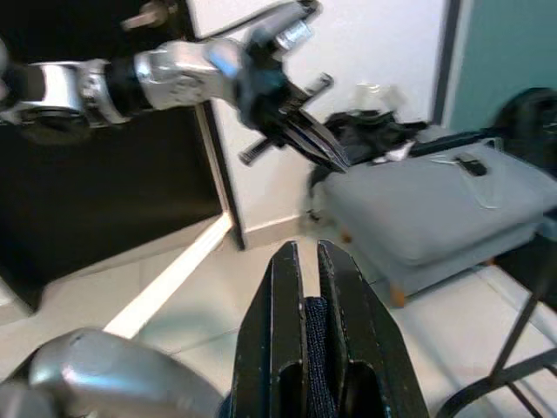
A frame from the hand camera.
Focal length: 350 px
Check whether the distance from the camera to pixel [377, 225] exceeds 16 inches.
yes

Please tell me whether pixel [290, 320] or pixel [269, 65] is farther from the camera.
pixel [269, 65]

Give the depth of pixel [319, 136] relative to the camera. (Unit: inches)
about 13.4 inches

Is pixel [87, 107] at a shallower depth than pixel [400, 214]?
yes

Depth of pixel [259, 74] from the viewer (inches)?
about 12.7 inches

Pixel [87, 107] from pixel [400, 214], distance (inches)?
about 29.8 inches

